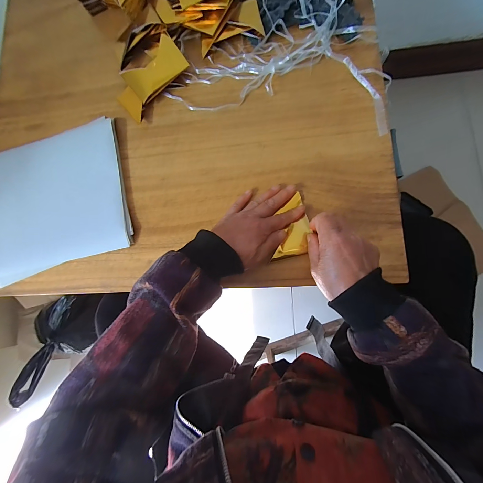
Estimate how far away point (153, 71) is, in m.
0.40
